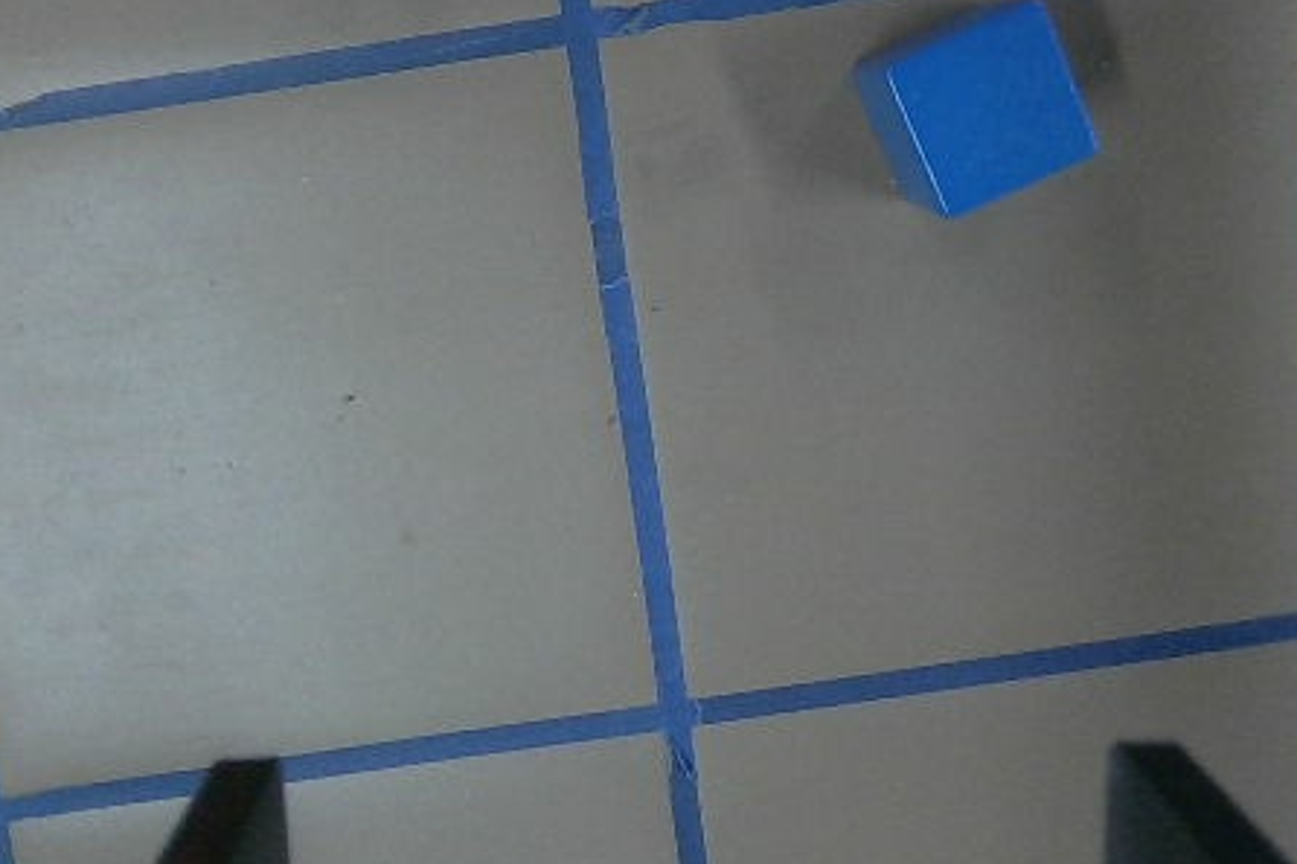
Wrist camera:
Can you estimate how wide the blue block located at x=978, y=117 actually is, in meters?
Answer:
Somewhere near 0.057 m.
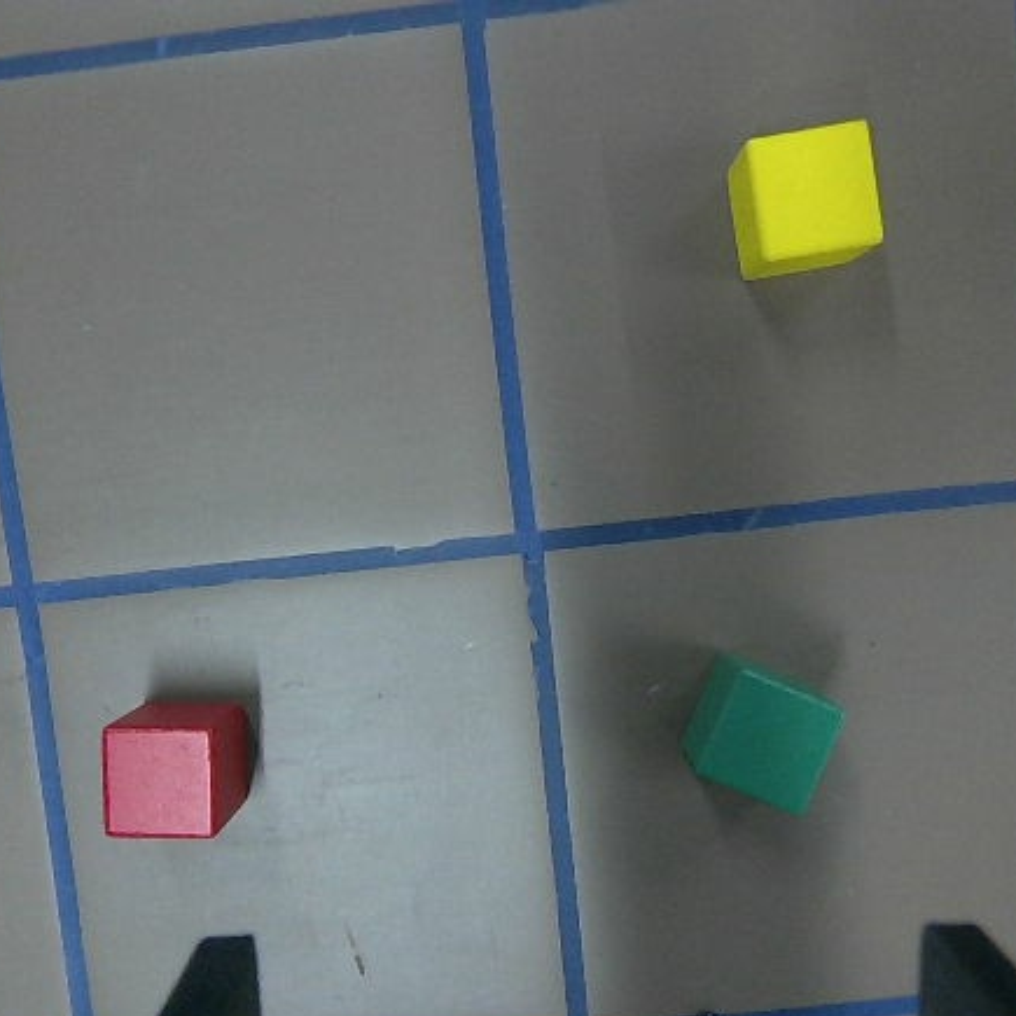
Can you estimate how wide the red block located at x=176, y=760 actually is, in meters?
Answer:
Somewhere near 0.067 m.
